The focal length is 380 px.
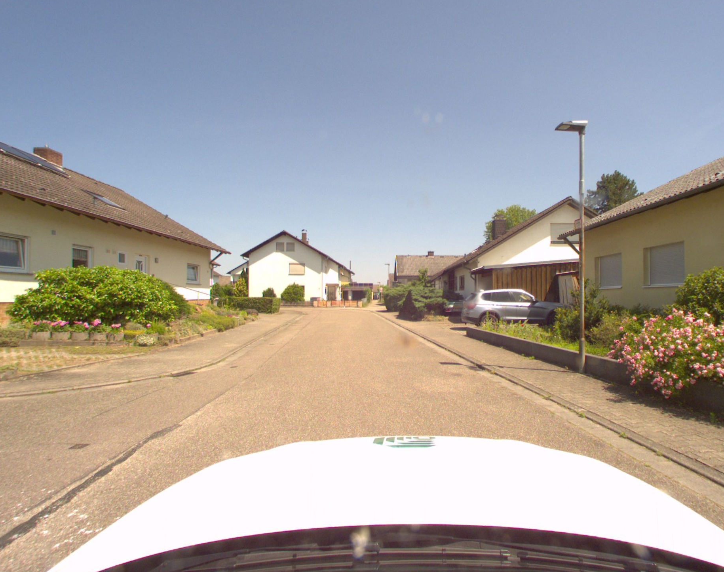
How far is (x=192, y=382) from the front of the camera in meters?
7.22

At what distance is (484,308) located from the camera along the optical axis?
15.3 meters

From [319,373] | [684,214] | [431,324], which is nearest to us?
[319,373]

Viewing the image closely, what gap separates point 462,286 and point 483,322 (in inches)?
443

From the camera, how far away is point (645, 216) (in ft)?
36.5

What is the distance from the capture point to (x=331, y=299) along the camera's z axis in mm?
54759

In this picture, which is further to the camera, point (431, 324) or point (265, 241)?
point (265, 241)

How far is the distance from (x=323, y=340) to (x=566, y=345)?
767 centimetres

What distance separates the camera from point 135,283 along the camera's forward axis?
12.7m

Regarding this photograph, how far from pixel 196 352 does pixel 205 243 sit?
47.5ft

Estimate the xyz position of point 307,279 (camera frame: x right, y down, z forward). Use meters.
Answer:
(-6.57, -0.76, 49.75)

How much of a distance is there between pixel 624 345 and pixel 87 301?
13.3 meters

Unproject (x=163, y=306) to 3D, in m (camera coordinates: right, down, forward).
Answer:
(-6.26, 0.68, 13.02)

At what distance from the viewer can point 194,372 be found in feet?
27.9

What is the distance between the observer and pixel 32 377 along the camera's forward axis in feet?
25.1

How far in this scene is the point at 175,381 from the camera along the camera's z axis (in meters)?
7.41

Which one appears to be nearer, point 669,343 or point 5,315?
point 669,343

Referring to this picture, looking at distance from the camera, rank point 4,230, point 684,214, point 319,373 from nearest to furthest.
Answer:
point 319,373, point 684,214, point 4,230

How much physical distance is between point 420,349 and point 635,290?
7.34m

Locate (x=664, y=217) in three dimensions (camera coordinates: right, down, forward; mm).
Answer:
(8784, -1971, 10323)

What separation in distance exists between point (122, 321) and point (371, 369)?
821 cm

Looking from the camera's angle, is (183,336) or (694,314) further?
(183,336)

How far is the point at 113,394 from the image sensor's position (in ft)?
20.9
